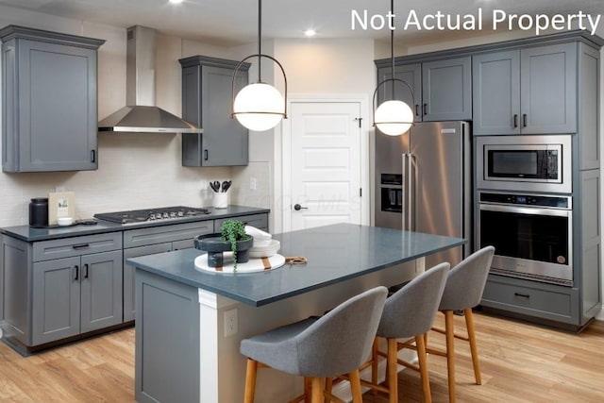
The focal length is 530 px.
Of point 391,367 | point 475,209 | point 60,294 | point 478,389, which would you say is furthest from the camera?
point 475,209

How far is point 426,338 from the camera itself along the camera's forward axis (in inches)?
129

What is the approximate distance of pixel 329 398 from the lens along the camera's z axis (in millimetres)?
2561

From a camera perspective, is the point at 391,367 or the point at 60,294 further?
the point at 60,294

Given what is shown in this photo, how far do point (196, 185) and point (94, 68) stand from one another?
166cm

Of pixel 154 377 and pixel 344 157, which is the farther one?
pixel 344 157

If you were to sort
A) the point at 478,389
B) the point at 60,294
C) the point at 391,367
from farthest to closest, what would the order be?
the point at 60,294 > the point at 478,389 > the point at 391,367

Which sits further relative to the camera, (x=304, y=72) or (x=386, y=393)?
(x=304, y=72)

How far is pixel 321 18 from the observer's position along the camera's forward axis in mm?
4555

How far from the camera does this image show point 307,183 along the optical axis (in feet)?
17.6

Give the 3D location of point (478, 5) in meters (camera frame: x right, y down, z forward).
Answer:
(1.39, -1.55, 4.18)

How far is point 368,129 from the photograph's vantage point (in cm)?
534

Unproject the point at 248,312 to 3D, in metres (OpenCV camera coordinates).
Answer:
(-0.26, 0.55, 2.59)

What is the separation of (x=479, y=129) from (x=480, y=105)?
215mm

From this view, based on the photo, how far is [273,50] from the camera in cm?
527

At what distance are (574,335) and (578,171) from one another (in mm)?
1324

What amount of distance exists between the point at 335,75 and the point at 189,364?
354 cm

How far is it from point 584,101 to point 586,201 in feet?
2.64

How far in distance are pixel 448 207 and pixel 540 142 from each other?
949mm

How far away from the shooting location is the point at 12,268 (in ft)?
13.2

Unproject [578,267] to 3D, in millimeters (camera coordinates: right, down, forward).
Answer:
(2208, 528, 4227)

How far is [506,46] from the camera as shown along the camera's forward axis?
14.7 ft

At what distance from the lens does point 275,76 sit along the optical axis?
528cm
